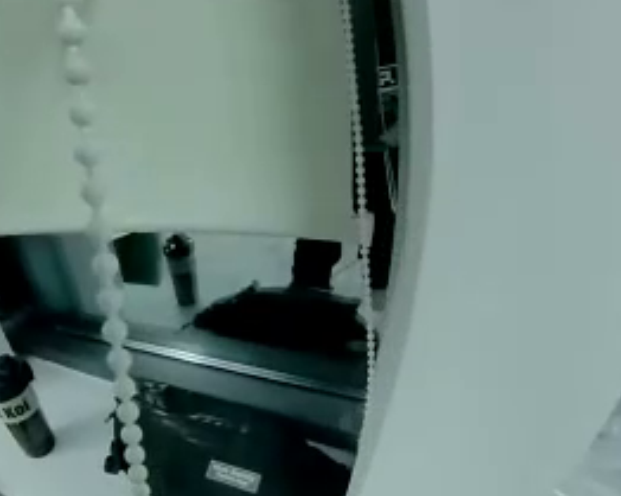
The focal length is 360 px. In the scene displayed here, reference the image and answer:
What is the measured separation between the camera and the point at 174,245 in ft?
2.784

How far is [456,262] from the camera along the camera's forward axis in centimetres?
11.6

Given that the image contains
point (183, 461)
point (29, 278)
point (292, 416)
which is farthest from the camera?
point (29, 278)

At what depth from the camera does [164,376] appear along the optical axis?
0.566m

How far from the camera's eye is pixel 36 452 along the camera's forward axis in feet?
1.288

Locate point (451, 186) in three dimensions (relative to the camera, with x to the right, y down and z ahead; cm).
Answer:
(4.0, -1.8, 10.9)

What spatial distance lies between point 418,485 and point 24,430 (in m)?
0.556

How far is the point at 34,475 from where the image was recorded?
36.7 centimetres

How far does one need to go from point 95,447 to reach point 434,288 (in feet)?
1.882

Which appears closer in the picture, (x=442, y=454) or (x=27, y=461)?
(x=442, y=454)

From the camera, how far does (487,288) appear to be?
0.379ft

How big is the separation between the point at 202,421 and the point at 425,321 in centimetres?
37.4

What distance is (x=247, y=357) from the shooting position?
0.626 m

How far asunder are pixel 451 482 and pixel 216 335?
1.946 ft

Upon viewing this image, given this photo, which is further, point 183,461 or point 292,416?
point 292,416

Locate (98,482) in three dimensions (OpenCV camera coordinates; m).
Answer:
(-0.290, 0.345, 0.382)

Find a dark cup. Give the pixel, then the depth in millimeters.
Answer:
[17, 409], 359 millimeters

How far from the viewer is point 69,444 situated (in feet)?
1.416
